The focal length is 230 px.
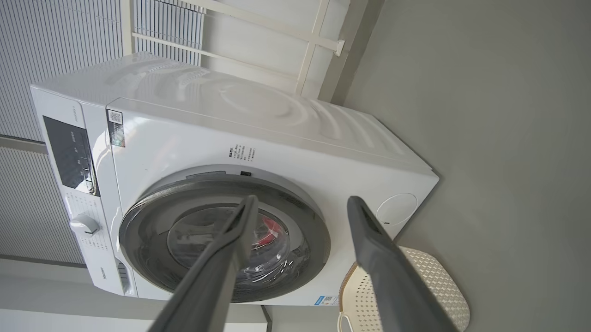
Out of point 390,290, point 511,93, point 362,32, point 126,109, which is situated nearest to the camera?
point 390,290

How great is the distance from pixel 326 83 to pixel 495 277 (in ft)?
3.83

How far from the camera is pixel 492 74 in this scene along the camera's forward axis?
474mm

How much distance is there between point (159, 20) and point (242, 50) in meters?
0.43

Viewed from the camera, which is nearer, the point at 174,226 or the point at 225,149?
the point at 225,149

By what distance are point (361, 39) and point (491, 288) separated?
108.3 centimetres

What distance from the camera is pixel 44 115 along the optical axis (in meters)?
0.36

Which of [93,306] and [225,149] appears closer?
[225,149]

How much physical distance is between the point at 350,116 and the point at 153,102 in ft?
1.93

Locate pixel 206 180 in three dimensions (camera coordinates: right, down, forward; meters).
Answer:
(-0.158, -0.006, 0.410)

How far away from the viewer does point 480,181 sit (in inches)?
18.52

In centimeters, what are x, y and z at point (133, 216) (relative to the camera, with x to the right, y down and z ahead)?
(-30.4, 6.1, 42.5)

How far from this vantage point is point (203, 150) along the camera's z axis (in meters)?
0.43

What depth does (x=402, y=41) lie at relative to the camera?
803mm

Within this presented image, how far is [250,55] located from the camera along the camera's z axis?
4.009 feet

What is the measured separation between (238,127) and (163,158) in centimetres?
15.2

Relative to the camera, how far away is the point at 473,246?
46.4 cm

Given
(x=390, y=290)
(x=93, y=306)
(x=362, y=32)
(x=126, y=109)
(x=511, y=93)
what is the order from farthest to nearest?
(x=93, y=306) → (x=362, y=32) → (x=511, y=93) → (x=126, y=109) → (x=390, y=290)

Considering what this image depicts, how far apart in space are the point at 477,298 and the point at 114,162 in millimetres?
754

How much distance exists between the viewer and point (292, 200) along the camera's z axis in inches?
17.83

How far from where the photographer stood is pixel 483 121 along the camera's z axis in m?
0.48

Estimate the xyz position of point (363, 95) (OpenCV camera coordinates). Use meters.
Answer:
(0.314, -0.408, 1.030)

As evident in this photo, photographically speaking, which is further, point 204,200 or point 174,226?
point 174,226
